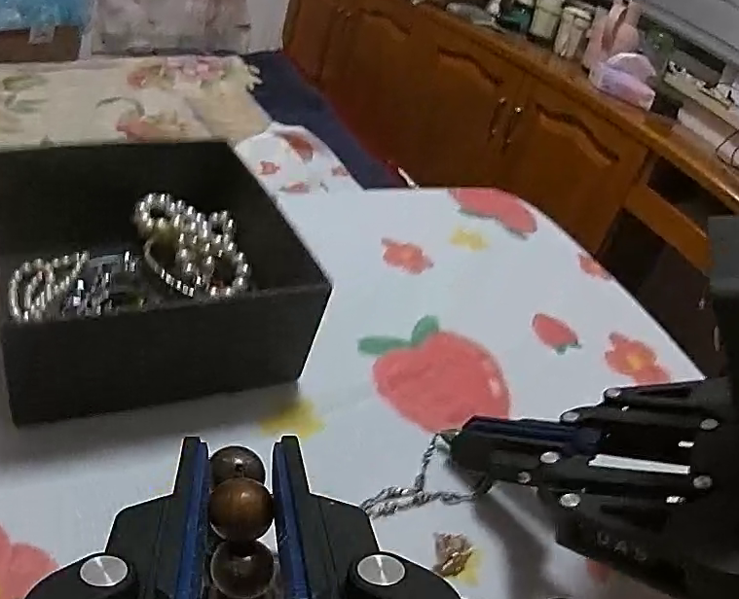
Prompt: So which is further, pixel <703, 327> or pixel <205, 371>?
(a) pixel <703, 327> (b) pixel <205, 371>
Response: a

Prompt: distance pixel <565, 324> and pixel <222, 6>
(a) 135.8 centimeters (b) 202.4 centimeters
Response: b

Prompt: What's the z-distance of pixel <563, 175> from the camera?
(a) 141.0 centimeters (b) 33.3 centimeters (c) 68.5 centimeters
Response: a

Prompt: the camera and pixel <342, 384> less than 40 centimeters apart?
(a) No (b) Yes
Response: b

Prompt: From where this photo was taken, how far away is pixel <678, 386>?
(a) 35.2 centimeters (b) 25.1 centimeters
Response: b

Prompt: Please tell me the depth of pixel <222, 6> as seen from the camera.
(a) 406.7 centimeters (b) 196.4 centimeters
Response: b

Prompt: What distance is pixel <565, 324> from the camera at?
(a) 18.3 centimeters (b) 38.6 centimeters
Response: b

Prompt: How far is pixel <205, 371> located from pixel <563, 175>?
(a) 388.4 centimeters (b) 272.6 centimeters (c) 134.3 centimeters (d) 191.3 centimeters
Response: c

